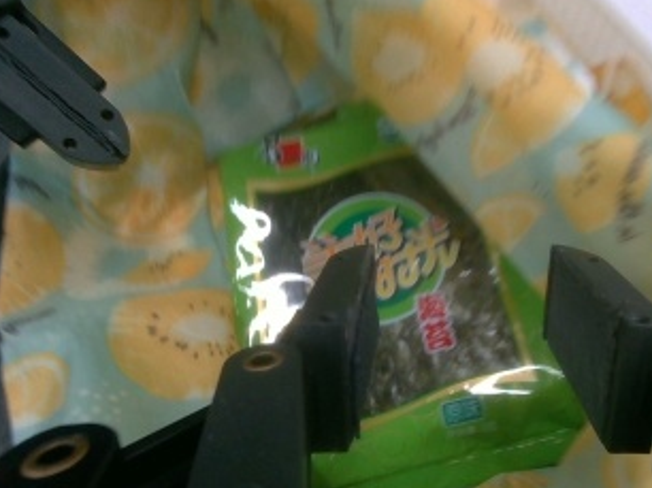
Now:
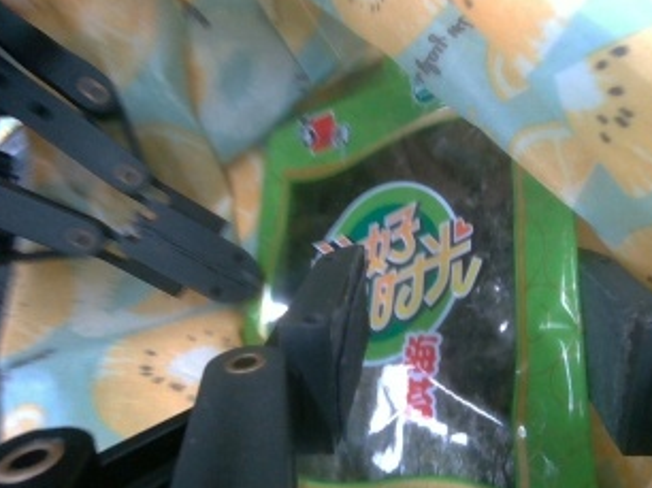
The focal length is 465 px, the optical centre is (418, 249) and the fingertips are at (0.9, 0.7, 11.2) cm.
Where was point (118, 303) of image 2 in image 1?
[109, 273]
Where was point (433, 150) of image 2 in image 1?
[401, 172]
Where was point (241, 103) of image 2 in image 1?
[237, 114]
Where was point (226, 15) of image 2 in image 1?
[235, 38]
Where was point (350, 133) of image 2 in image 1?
[319, 156]
